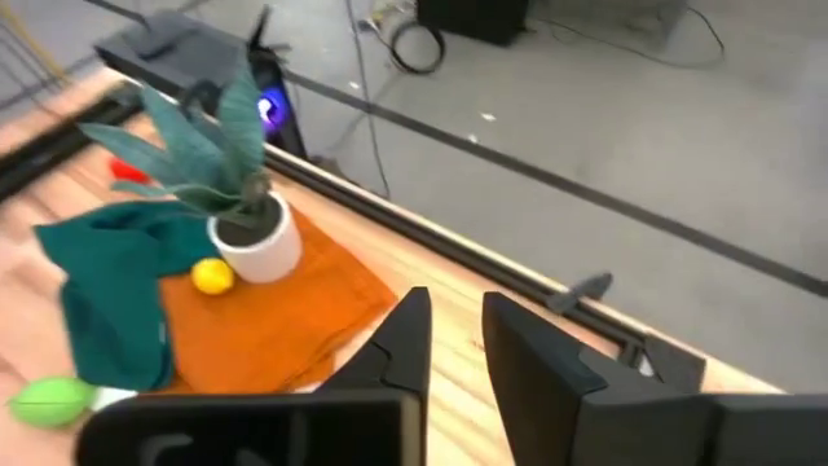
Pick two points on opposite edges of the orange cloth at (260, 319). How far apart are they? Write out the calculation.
Actual span ~ 23.6 cm
Edge pixels: (176, 364), (362, 266)
Span in pixels = sqrt((362 - 176)**2 + (364 - 266)**2) = 210 px
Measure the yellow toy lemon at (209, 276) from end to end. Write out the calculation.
Actual span ~ 4.9 cm
Edge pixels: (192, 276), (233, 276)
Span in pixels = 233 - 192 = 41 px
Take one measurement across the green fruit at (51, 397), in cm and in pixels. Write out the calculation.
Actual span ~ 4.8 cm
Edge pixels: (51, 377), (51, 426)
Span in pixels = 426 - 377 = 49 px
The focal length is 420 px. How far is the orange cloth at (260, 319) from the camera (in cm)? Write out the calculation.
Depth = focal length * actual span / span in pixels = 420 * 23.6 / 210 = 47.2 cm
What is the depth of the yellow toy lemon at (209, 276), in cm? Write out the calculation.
Depth = focal length * actual span / span in pixels = 420 * 4.9 / 41 = 50.2 cm
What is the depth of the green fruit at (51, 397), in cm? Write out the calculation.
Depth = focal length * actual span / span in pixels = 420 * 4.8 / 49 = 41.1 cm
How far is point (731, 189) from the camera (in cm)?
178.9
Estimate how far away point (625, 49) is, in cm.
241.2
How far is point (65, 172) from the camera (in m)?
0.665
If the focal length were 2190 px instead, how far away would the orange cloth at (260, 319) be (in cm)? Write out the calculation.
Depth = focal length * actual span / span in pixels = 2190 * 23.6 / 210 = 246.1 cm
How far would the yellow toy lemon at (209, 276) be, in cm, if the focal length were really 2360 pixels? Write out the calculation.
Depth = focal length * actual span / span in pixels = 2360 * 4.9 / 41 = 282.0 cm
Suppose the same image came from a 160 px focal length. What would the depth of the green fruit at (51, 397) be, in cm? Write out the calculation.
Depth = focal length * actual span / span in pixels = 160 * 4.8 / 49 = 15.7 cm
